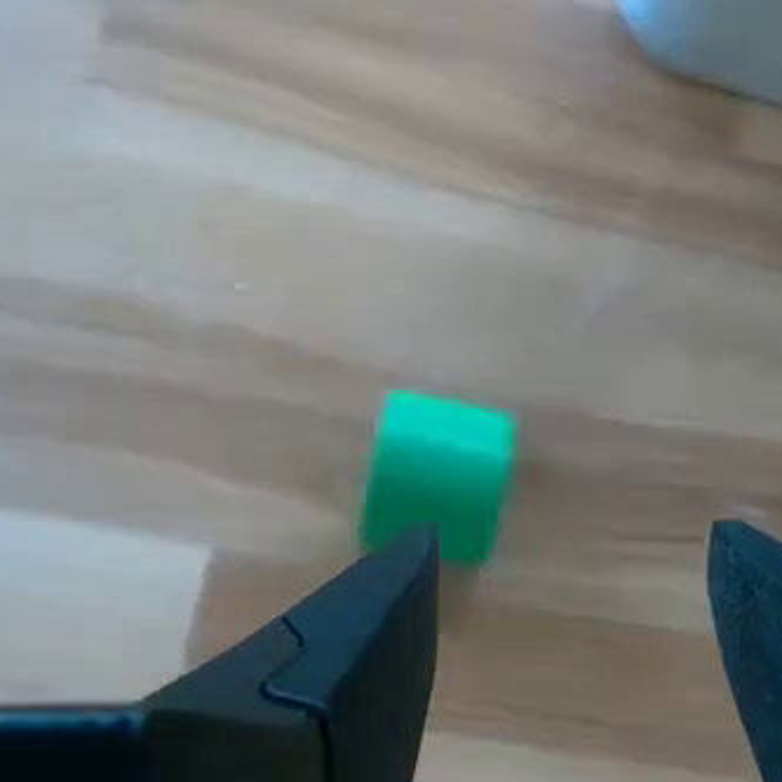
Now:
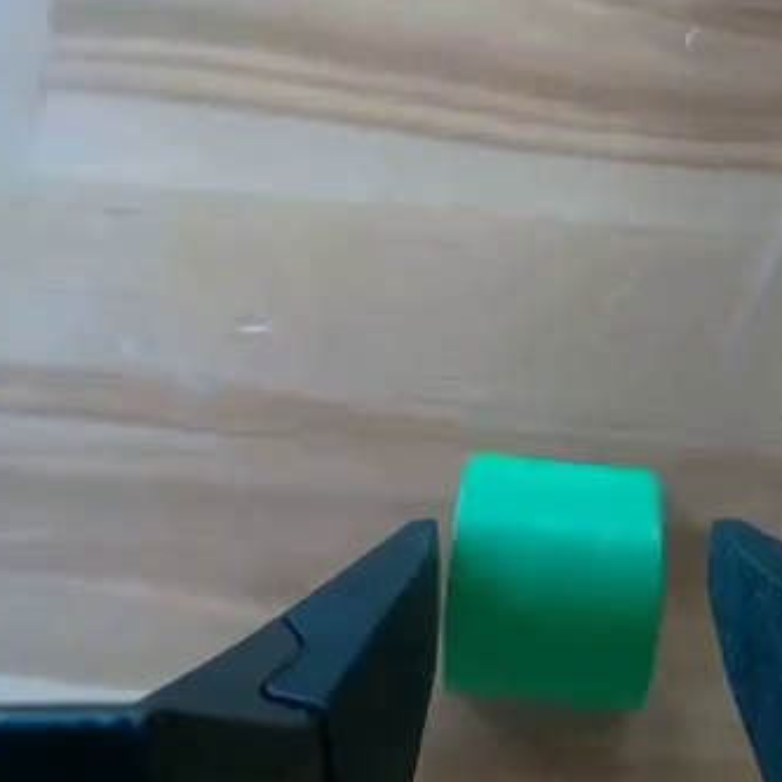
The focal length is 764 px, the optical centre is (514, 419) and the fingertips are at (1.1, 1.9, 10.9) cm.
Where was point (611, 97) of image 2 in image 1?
[509, 162]
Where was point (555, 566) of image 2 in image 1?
[442, 460]
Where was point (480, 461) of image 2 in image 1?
[396, 396]
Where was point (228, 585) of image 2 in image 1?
[208, 464]
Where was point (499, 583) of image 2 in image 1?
[404, 467]
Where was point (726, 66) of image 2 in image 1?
[589, 155]
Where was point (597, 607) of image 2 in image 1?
[465, 488]
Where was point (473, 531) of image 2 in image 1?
[387, 442]
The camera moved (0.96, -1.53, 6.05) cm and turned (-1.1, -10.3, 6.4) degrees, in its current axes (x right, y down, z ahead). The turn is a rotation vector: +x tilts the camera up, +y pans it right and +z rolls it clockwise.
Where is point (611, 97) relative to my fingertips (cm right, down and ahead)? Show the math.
Same point in image 1: (509, 162)
Lens distortion: small
Corrected for the turn = (509, 162) rotated by (1.1, 10.3, -6.4) degrees = (618, 137)
Shift in y = 137 - 97 = 40 px
Pixels from centre = 137 - 419 = -282 px
Depth = (focal length * move down - pixels from centre * move ahead) / shift = (764 * (-1.53) - (-282) * 6.05) / 40 = (-1168.92 - (-1706.1)) / 40 = 537.18 / 40 = 13.4 cm
Right of the camera = (x - centre x) * depth / focal length = (611 - 514) * 13.4 / 764 = 1.7 cm
Down from the camera = (y - centre y) * depth / focal length = (97 - 419) * 13.4 / 764 = -5.6 cm
Offset = (right, down, depth) - fingertips = (1.7, -5.6, 13.4) - (1.1, 1.9, 10.9) = (0.6, -7.5, 2.5) cm
Would the fingertips close on that exact spot? no
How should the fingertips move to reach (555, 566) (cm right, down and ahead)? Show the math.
Same point in image 1: (442, 460)
Lens distortion: small
Corrected for the turn = (442, 460) rotated by (1.1, 10.3, -6.4) degrees = (584, 445)
Shift in y = 445 - 566 = -121 px
Pixels from centre = 445 - 419 = 26 px
Depth = (focal length * move down - pixels from centre * move ahead) / shift = (764 * (-1.53) - 26 * 6.05) / (-121) = (-1168.92 - 157.3) / (-121) = -1326.22 / (-121) = 11.0 cm
Right of the camera = (x - centre x) * depth / focal length = (555 - 514) * 11.0 / 764 = 0.6 cm
Down from the camera = (y - centre y) * depth / focal length = (566 - 419) * 11.0 / 764 = 2.1 cm
Offset = (right, down, depth) - fingertips = (0.6, 2.1, 11.0) - (1.1, 1.9, 10.9) = (-0.5, 0.2, 0.1) cm
Would the fingertips close on that exact spot? yes
